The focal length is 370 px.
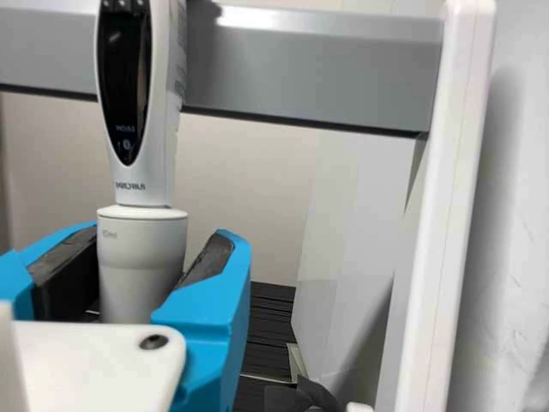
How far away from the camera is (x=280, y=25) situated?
170mm

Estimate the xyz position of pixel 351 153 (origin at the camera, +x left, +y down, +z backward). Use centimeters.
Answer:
(-7.6, -5.3, -36.7)

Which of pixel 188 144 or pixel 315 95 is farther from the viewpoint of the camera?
pixel 188 144

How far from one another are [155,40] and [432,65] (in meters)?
0.116

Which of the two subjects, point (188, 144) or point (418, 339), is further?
point (188, 144)

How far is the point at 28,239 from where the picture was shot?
1.017 metres

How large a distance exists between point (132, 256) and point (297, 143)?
0.755 meters

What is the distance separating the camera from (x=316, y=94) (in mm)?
169

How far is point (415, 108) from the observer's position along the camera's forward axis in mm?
163

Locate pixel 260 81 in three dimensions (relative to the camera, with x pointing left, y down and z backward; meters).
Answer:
(0.006, -0.057, -0.171)

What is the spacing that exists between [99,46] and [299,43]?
0.090 meters

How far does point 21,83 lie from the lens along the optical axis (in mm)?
187

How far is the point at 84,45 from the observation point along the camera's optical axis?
0.183 m

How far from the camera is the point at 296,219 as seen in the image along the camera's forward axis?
2.872 ft

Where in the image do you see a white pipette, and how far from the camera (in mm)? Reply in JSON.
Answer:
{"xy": [140, 104], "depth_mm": 111}

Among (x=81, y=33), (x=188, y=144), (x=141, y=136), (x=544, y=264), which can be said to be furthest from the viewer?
(x=188, y=144)

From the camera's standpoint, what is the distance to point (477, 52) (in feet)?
0.510
